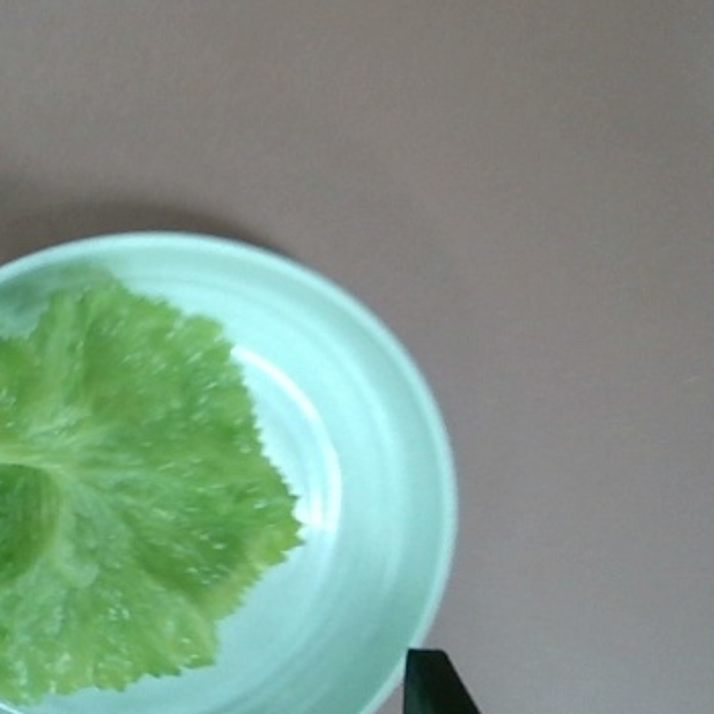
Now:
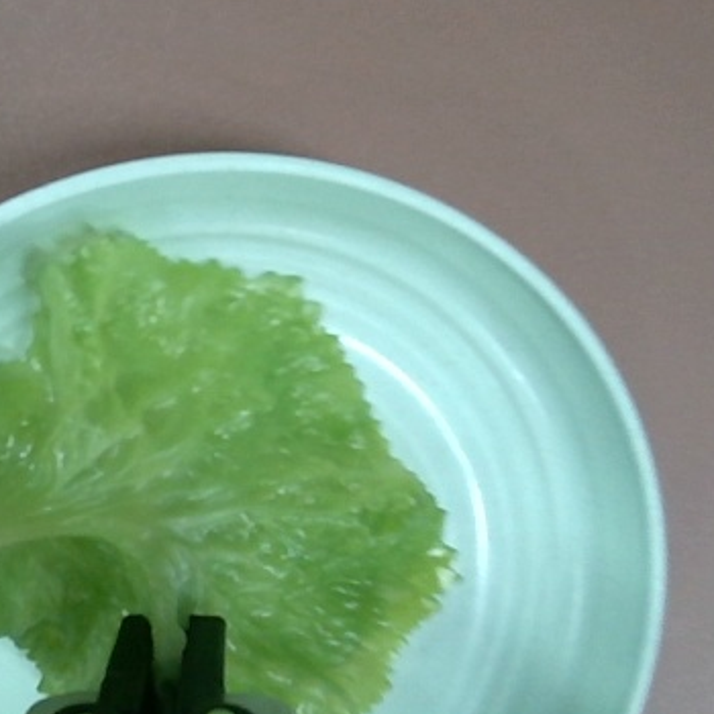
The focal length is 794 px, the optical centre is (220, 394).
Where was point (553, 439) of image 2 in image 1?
[392, 448]
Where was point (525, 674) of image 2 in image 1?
[351, 605]
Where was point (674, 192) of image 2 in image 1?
[509, 288]
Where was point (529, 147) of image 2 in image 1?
[411, 244]
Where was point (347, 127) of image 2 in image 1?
[285, 213]
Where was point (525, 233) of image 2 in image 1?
[399, 302]
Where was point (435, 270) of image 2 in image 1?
[326, 325]
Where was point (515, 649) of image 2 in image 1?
[347, 588]
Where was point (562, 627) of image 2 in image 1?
[380, 577]
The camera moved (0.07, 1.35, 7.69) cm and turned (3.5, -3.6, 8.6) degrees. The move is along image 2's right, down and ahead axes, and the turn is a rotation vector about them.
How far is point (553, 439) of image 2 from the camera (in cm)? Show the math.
In image 1: (392, 448)
Lens distortion: small
Without the rotation = (392, 448) rotated by (-3.5, 3.6, -8.6) degrees = (456, 467)
Disparity in x = 456 − 553 = -97 px
Pixels from centre = 456 − 220 = 236 px
Depth = (focal length × move right − pixels from centre × move ahead) / disparity = (794 × 0.07 − 236 × 7.69) / (-97) = (55.58 − 1814.84) / (-97) = -1759.26 / (-97) = 18.1 cm
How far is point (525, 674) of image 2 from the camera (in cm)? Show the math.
In image 1: (351, 605)
Lens distortion: small
Without the rotation = (351, 605) rotated by (-3.5, 3.6, -8.6) degrees = (440, 634)
Disparity in x = 440 − 525 = -85 px
Pixels from centre = 440 − 220 = 220 px
Depth = (focal length × move right − pixels from centre × move ahead) / disparity = (794 × 0.07 − 220 × 7.69) / (-85) = (55.58 − 1691.8) / (-85) = -1636.22 / (-85) = 19.2 cm
